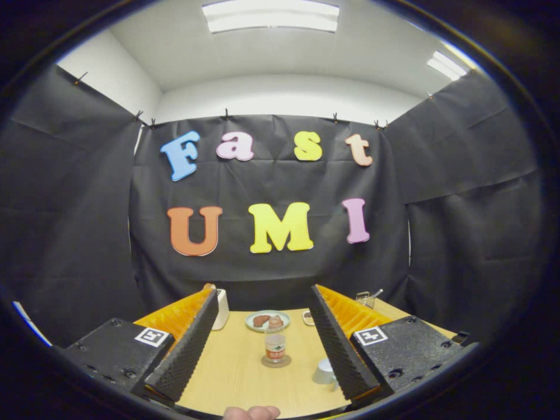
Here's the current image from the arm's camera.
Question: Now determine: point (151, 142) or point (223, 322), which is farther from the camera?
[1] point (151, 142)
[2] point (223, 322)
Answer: [1]

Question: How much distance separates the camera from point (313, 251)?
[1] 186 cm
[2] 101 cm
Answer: [2]

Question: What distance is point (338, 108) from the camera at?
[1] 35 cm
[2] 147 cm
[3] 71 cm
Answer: [2]

